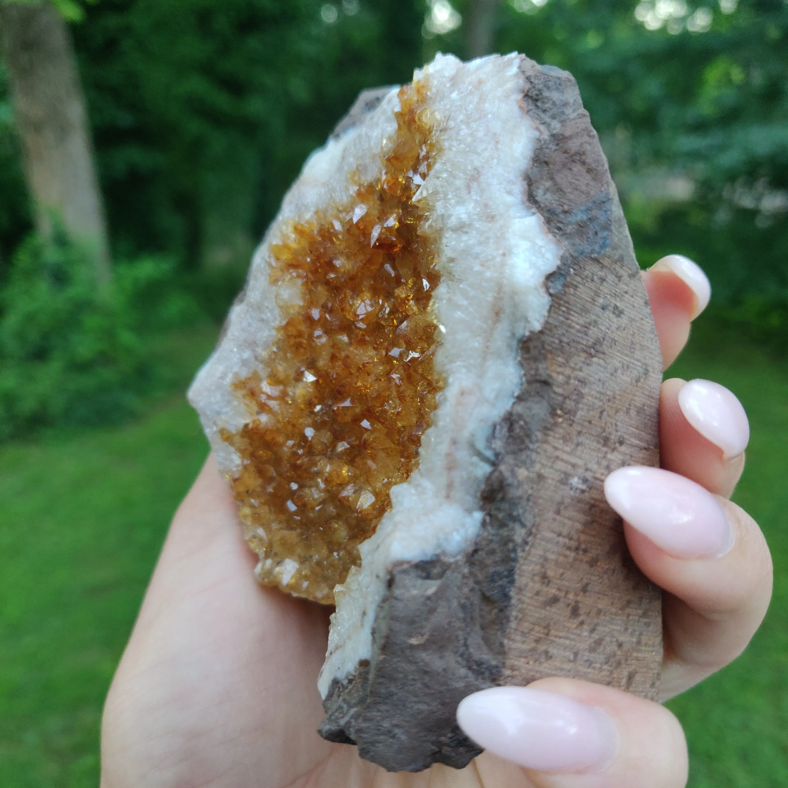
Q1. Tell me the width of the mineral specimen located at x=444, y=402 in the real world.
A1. 5.8cm.

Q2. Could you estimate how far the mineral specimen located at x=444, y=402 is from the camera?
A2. 12.2cm.

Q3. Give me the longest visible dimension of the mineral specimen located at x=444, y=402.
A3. 8.8cm.

